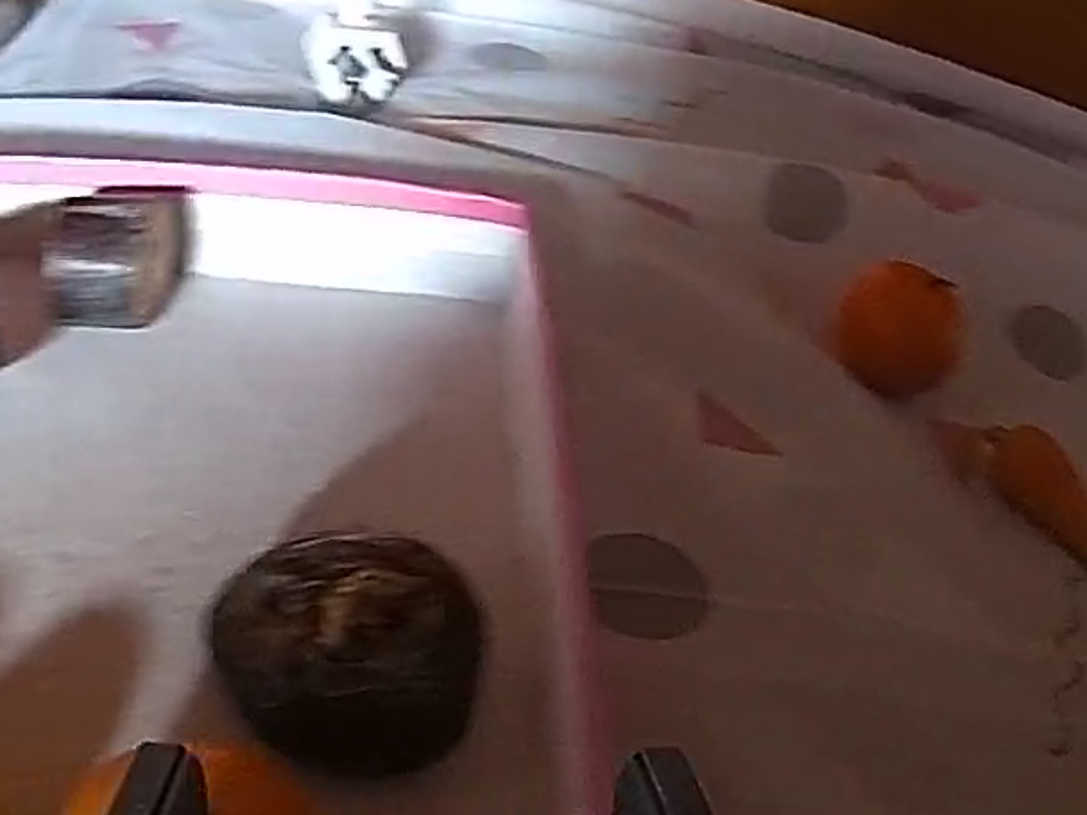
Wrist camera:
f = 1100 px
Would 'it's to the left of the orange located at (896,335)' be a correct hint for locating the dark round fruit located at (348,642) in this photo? Yes
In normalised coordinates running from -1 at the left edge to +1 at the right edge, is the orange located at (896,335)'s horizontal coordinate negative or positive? Positive
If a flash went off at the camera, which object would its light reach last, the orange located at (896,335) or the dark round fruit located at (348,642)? The orange
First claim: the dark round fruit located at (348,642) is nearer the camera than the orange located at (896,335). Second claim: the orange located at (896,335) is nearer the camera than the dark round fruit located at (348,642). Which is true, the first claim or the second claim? The first claim
